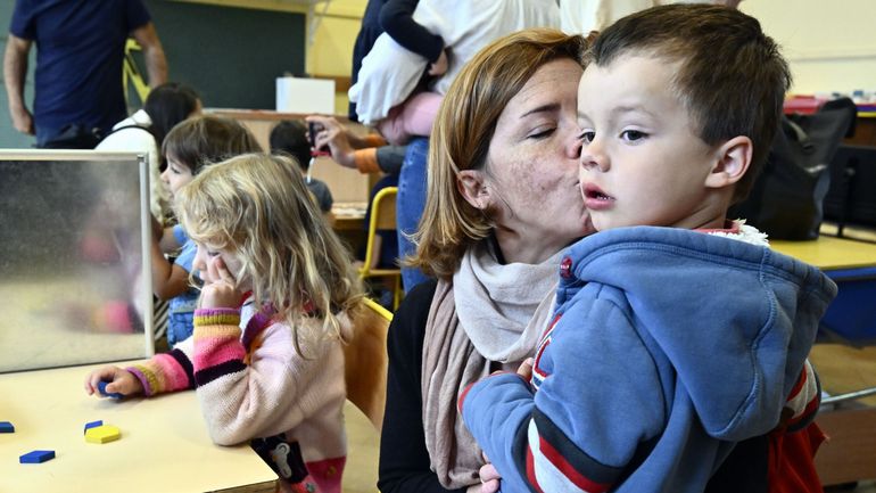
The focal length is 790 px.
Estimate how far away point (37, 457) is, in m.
1.173
